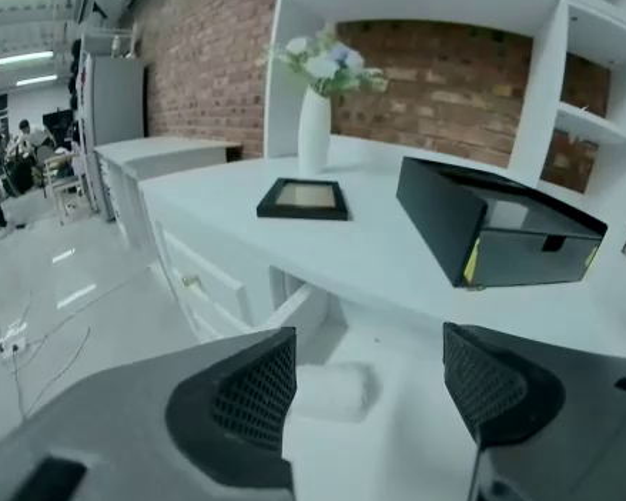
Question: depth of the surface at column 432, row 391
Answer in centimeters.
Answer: 19.0

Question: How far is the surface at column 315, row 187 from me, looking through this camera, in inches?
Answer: 13.6

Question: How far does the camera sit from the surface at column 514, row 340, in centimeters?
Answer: 5.4

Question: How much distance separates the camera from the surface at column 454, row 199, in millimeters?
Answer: 151

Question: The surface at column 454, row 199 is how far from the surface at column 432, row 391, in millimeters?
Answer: 203

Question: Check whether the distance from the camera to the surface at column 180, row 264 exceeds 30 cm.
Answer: Yes

